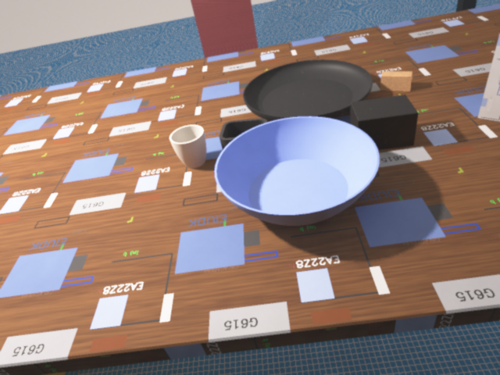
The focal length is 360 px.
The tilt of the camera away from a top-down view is 51°.
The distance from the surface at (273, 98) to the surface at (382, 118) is 11.0 inches.
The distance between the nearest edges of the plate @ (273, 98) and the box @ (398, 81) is 0.7 inches.
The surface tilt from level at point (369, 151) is 68°.
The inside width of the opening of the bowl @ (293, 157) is 8.1 inches.
